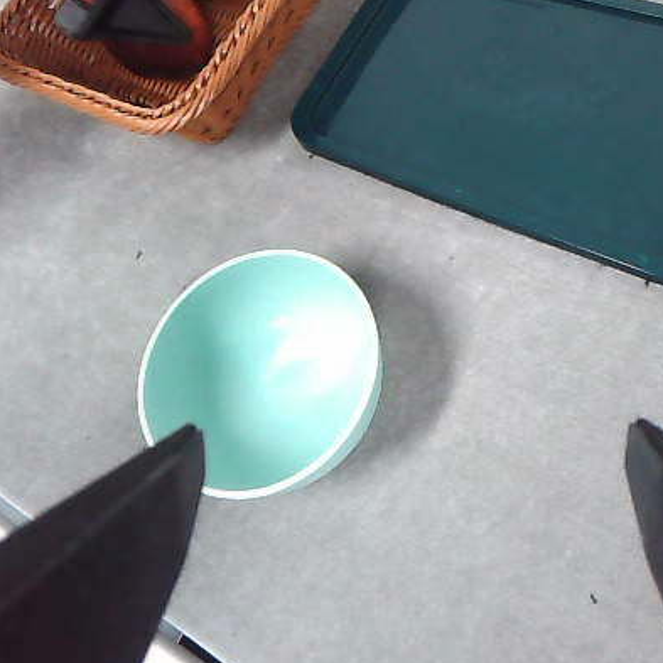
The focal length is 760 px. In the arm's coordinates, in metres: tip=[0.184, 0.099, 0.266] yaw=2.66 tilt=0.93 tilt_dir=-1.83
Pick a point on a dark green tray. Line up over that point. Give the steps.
Dark green tray: at (554, 107)
Where the gripper would land: (576, 608)
Offset right in the image ≈ 0.015 m, ignoring height (the point only appears left of the landing spot because of the viewpoint)
Offset up in the image ≈ 0.262 m
Image right, in the arm's axes = (cos(yaw), sin(yaw)) = (cos(2.66), sin(2.66)) = (-0.886, 0.463)
Image up, in the arm's axes = (-sin(yaw), cos(yaw)) = (-0.463, -0.886)
Move = offset right * image right + offset up * image up = 0.015 * (-0.886, 0.463) + 0.262 * (-0.463, -0.886) = (-0.135, -0.225) m
New position = tip + move = (0.184, 0.099) + (-0.135, -0.225) = (0.049, -0.126) m
Length of the move = sqrt((-0.135)^2 + (-0.225)^2) = 0.262 m
Lined up before moving (within 0.02 m)? 0.262 >= 0.02, so no
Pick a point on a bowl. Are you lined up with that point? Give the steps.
Bowl: at (262, 366)
Where the gripper would land: (576, 608)
Offset right in the image ≈ -0.153 m
Offset up in the image ≈ 0.120 m
Image right, in the arm's axes = (cos(yaw), sin(yaw)) = (cos(2.66), sin(2.66)) = (-0.886, 0.463)
Image up, in the arm's axes = (-sin(yaw), cos(yaw)) = (-0.463, -0.886)
Move = offset right * image right + offset up * image up = -0.153 * (-0.886, 0.463) + 0.120 * (-0.463, -0.886) = (0.080, -0.177) m
New position = tip + move = (0.184, 0.099) + (0.080, -0.177) = (0.264, -0.078) m
Length of the move = sqrt(0.080^2 + (-0.177)^2) = 0.194 m
Lined up (within 0.02 m)? 0.194 >= 0.02, so no
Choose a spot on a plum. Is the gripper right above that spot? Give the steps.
Plum: at (171, 53)
Where the gripper would land: (576, 608)
Offset right in the image ≈ -0.220 m
Offset up in the image ≈ 0.328 m
Image right, in the arm's axes = (cos(yaw), sin(yaw)) = (cos(2.66), sin(2.66)) = (-0.886, 0.463)
Image up, in the arm's axes = (-sin(yaw), cos(yaw)) = (-0.463, -0.886)
Move = offset right * image right + offset up * image up = -0.220 * (-0.886, 0.463) + 0.328 * (-0.463, -0.886) = (0.043, -0.392) m
New position = tip + move = (0.184, 0.099) + (0.043, -0.392) = (0.227, -0.293) m
Length of the move = sqrt(0.043^2 + (-0.392)^2) = 0.394 m
Lined up (within 0.02 m)? 0.394 >= 0.02, so no
